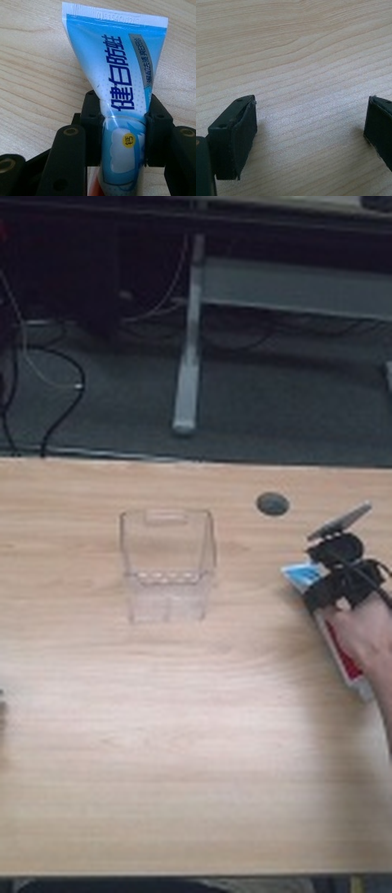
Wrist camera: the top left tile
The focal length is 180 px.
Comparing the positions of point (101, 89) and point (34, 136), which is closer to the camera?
point (101, 89)

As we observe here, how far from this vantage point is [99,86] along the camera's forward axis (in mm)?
81

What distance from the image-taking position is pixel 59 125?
118 mm

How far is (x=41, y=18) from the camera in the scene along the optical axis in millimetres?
123

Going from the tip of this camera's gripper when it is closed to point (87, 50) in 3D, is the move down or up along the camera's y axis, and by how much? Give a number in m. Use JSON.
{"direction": "up", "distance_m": 0.029}

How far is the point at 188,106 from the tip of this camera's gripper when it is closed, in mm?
48

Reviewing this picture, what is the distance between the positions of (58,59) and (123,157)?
0.078 metres

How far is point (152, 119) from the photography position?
76 millimetres

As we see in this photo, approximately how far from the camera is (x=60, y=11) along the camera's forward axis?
0.123m

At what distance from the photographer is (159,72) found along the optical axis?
11.9cm

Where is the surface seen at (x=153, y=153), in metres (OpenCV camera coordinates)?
(0.025, 0.025, 0.079)

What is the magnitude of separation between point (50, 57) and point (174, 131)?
9.0 centimetres

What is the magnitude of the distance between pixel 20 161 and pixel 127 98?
1.92 inches

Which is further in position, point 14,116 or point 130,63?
point 14,116

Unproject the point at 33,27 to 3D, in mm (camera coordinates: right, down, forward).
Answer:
(-44, -49, 123)

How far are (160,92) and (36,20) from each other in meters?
0.098

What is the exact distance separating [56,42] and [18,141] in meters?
0.071

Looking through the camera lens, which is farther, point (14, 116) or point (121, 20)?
point (14, 116)

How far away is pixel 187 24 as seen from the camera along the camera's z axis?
4.78 inches

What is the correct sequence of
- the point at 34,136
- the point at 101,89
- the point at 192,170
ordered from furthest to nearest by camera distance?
the point at 34,136, the point at 101,89, the point at 192,170

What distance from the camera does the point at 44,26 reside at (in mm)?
123

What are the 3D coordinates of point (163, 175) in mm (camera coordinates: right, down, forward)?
(43, 51, 114)

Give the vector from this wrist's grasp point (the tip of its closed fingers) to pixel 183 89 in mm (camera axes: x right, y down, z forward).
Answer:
(45, -12, 6)

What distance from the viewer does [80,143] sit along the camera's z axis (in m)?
0.066

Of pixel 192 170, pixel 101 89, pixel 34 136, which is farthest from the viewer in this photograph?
pixel 34 136

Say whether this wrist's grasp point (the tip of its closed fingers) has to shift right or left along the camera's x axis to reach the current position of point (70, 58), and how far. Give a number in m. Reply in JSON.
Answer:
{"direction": "left", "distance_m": 0.031}

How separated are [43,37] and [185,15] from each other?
3.92 inches
